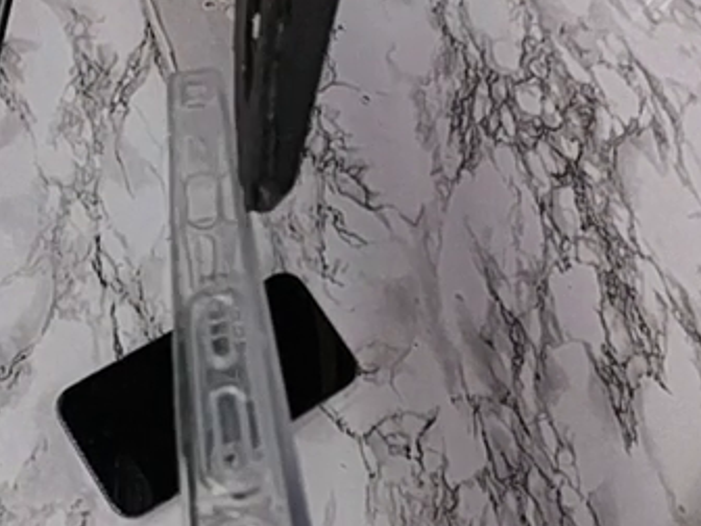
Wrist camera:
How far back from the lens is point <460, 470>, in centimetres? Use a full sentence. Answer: Seen from the camera, point <460, 470> lies at a depth of 37.4 centimetres.
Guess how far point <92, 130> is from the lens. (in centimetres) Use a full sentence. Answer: The distance from the camera to point <92, 130> is 39.6 centimetres.
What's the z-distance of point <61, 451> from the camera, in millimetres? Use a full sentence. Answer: From the lens, point <61, 451> is about 317 millimetres away.
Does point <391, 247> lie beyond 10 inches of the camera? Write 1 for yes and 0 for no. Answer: 1
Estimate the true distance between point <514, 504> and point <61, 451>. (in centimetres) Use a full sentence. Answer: The distance from point <514, 504> to point <61, 451> is 24.1 centimetres.
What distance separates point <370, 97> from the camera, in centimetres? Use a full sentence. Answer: The depth of point <370, 97> is 46.6 centimetres.
